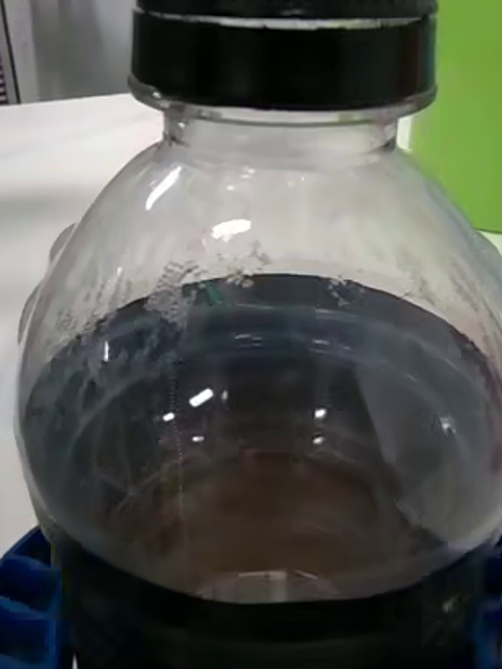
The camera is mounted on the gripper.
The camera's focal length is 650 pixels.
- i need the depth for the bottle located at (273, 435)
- 7.6 centimetres
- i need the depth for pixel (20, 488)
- 23.3 centimetres
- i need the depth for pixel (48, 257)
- 39.2 centimetres
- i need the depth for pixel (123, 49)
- 158.5 centimetres
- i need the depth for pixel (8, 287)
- 36.1 centimetres
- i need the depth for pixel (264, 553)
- 7.7 centimetres
